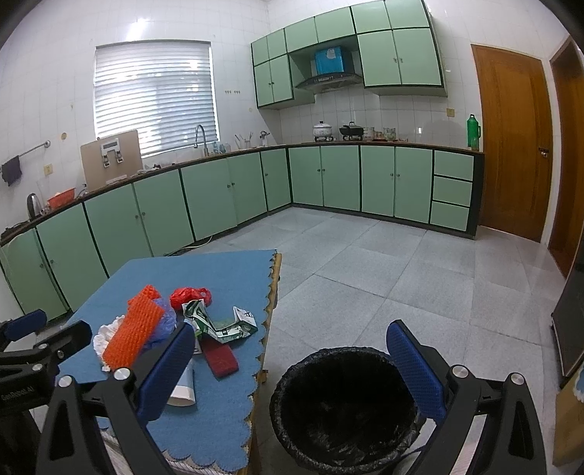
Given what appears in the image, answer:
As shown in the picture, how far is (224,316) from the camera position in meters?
0.410

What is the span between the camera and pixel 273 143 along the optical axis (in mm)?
3156

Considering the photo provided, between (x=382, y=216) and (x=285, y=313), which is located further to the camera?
(x=382, y=216)

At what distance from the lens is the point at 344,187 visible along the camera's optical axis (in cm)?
236.0

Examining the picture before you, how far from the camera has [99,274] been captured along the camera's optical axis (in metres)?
1.347

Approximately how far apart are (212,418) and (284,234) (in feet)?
6.261

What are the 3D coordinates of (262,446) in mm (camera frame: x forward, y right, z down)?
(517, -93, 639)

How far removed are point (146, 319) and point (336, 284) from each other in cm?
114.8

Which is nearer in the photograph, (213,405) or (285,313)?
(213,405)

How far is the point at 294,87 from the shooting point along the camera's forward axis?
7.932ft

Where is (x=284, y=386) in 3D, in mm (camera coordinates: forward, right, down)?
(469, -18, 339)

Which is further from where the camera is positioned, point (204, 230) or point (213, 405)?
point (204, 230)

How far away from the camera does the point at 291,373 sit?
496 mm

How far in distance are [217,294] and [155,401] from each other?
42.9 centimetres

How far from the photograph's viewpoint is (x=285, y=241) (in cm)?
196.9

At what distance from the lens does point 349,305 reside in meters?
1.136

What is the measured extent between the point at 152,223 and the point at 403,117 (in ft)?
8.627
